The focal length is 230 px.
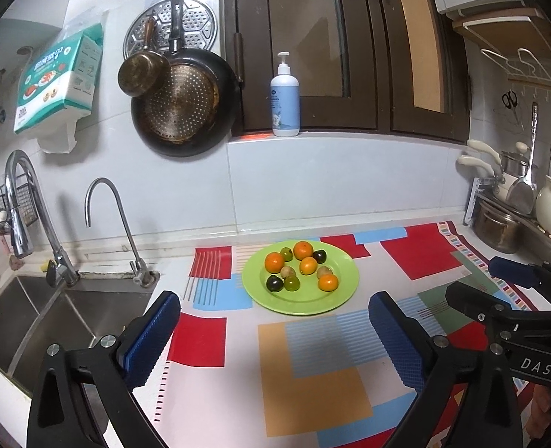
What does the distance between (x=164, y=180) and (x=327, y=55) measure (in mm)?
479

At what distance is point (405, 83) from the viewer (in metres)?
0.451

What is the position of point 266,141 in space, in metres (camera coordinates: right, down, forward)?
(-0.018, -0.165, 0.439)

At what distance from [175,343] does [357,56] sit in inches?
27.17

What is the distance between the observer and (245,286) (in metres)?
0.386

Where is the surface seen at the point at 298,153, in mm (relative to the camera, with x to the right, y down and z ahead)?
(47, -144, 457)

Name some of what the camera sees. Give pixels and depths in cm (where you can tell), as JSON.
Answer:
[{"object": "mat", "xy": [314, 385], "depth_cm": 23.2}, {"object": "steel sink", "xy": [52, 321]}, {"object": "pump bottle", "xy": [285, 97], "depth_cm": 40.6}, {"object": "pan", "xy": [187, 104], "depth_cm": 35.0}, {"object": "green plate", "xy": [336, 295], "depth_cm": 36.0}]

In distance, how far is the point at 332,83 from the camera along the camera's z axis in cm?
46.6

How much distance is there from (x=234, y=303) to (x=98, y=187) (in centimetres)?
42.8

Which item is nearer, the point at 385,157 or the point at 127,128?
the point at 127,128

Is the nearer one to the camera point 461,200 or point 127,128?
point 127,128

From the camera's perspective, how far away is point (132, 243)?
40.4 centimetres

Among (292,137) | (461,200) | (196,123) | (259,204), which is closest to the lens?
(196,123)

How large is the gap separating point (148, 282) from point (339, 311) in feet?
1.296

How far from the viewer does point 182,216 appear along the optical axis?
491 mm

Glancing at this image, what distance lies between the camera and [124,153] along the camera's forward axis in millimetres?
408

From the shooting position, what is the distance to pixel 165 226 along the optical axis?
1.628 feet

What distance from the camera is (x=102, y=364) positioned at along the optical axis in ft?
0.156
